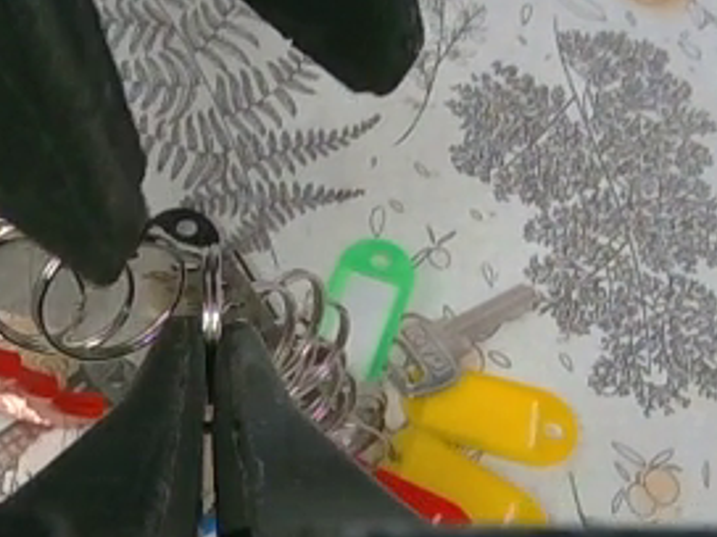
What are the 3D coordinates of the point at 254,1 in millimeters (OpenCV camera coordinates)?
(-16, -41, 155)

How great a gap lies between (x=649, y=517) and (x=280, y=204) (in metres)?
0.132

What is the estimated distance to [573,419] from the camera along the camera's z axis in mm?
294

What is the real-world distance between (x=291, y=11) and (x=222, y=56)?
0.175m

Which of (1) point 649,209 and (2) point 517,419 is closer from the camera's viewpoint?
(2) point 517,419

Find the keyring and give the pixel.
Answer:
[209,277]

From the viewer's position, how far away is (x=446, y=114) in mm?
330

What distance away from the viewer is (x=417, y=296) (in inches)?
11.87

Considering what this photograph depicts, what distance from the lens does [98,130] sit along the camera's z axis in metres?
0.095

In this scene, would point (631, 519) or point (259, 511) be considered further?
point (631, 519)

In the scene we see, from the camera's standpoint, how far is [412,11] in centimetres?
14.7

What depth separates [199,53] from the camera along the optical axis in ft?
1.050

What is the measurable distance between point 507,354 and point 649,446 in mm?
45

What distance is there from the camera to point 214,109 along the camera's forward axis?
1.026ft

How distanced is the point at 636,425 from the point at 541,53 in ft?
0.410

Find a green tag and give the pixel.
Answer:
[367,290]

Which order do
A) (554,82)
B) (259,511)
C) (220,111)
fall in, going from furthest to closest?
1. (554,82)
2. (220,111)
3. (259,511)

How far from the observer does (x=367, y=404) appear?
275mm

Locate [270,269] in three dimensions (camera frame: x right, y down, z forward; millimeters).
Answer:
(-26, 0, 294)
